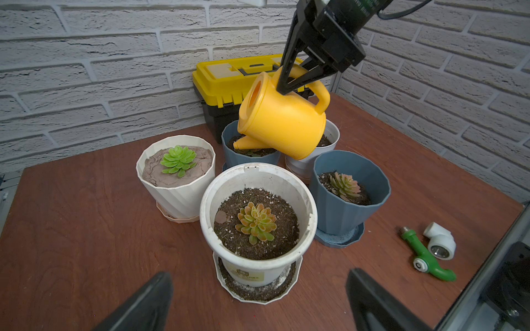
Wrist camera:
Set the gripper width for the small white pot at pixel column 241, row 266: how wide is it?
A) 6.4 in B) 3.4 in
A
